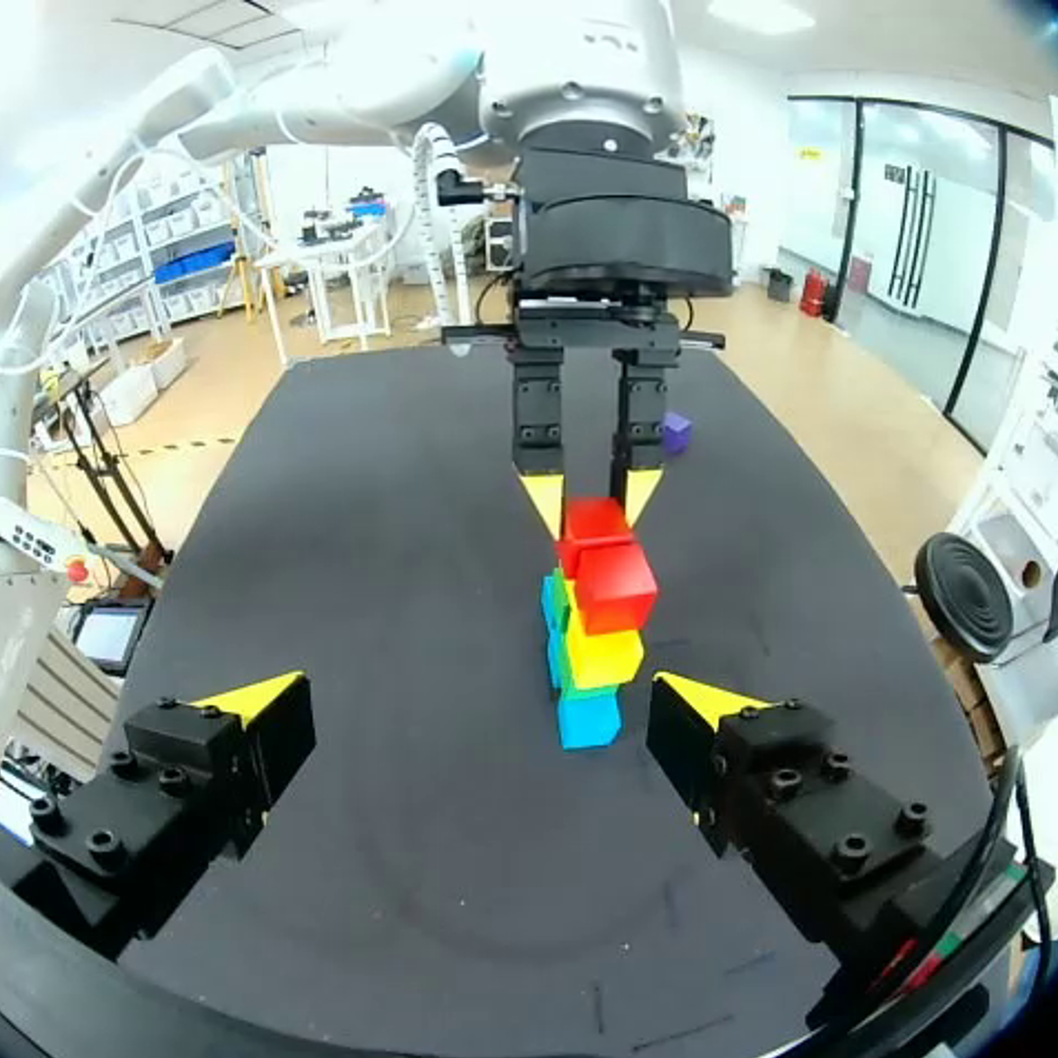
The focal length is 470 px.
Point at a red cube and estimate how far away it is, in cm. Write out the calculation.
Location: (613, 575)
Endpoints: (611, 546), (620, 630)
Size in the image = sqrt((620 - 611)^2 + (630 - 546)^2) = 84 px
Physical size: about 3.9 cm
Depth = focal length * physical size / size in the image = 470 * 3.9 / 84 = 21.8 cm
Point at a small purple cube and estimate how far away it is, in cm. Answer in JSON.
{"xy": [677, 444], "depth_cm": 46.8}
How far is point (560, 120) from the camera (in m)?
0.14
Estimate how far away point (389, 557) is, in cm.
37.1
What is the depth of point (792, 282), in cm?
373.0
